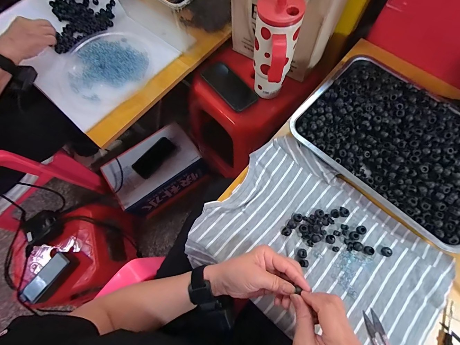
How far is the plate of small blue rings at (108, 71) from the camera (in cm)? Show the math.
Edges: (68, 65), (149, 65)
Actual size ≈ 20.7 cm
Apparent size = 149 − 68 = 81 px
Focal length ≈ 230 px
Depth = focal length × actual size ÷ apparent size = 230 × 20.7 ÷ 81 = 58.8 cm
